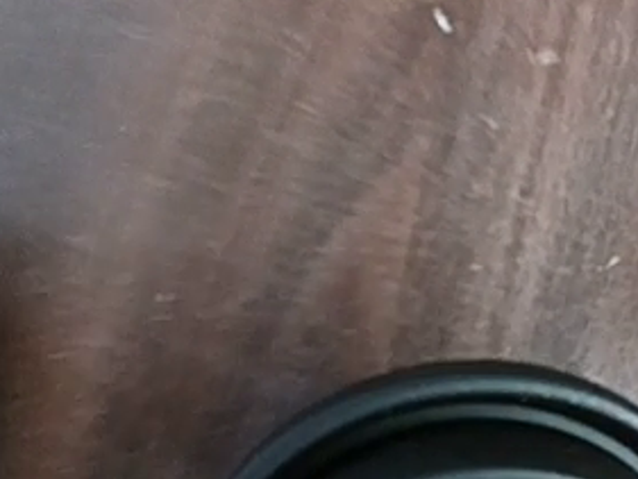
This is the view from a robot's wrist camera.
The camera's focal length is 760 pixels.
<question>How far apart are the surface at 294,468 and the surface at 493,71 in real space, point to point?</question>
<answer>about 10.8 centimeters</answer>
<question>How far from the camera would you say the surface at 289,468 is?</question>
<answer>about 9.6 centimeters</answer>
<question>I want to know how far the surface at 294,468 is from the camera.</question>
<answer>about 9.6 centimeters</answer>
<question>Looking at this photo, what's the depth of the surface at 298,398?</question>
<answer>about 17.1 centimeters</answer>
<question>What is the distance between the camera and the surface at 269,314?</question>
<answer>about 17.4 centimeters</answer>
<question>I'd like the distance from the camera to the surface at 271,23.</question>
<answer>about 18.0 centimeters</answer>
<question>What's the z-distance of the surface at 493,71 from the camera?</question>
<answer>about 16.8 centimeters</answer>
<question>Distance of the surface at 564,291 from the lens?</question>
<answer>about 16.1 centimeters</answer>
